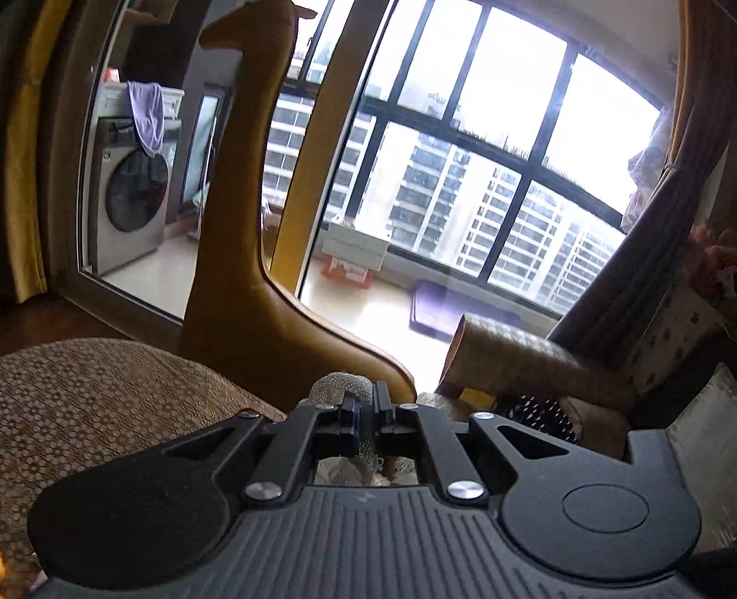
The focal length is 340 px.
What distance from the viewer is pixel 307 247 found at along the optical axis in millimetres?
974

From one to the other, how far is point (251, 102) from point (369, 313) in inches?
62.17

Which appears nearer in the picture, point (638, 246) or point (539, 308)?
point (638, 246)

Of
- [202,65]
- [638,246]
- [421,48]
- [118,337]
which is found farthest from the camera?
[421,48]

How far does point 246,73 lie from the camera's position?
580 millimetres

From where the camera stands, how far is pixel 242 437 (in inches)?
3.03

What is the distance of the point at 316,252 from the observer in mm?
2514

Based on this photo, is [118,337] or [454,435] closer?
[454,435]

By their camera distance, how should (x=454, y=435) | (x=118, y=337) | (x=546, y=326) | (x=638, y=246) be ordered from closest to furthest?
(x=454, y=435)
(x=638, y=246)
(x=118, y=337)
(x=546, y=326)

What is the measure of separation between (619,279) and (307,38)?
254.8 cm

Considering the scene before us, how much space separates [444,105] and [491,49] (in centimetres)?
60.8

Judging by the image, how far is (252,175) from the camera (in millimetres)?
692

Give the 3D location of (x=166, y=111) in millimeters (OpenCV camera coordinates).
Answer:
(-1110, -1092, 1460)

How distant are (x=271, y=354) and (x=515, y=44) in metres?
2.59

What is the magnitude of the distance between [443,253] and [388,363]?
1.86 meters

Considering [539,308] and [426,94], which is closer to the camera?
[426,94]

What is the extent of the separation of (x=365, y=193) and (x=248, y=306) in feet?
6.11

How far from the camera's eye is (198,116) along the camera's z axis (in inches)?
72.84

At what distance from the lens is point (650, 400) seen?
699 mm

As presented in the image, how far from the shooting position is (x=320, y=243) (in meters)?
2.48

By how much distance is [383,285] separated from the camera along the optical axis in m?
2.48

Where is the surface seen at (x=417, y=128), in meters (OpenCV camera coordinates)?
(0.363, -1.252, 2.165)

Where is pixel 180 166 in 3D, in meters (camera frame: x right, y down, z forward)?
(-1.215, -0.928, 1.894)
